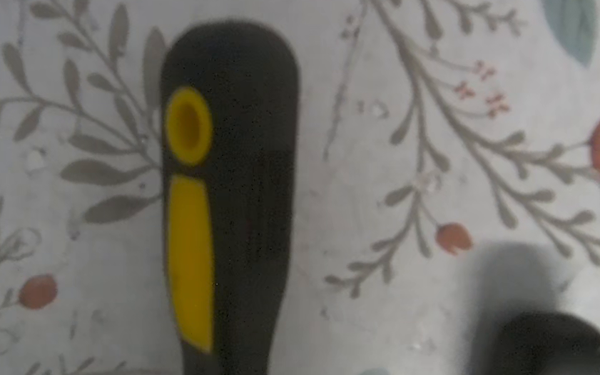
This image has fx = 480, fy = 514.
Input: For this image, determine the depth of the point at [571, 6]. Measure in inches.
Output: 3.3 in.
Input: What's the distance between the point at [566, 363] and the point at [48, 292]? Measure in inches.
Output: 3.3 in.
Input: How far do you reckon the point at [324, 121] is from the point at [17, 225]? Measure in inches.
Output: 2.2 in.
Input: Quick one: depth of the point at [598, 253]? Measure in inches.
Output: 3.6 in.
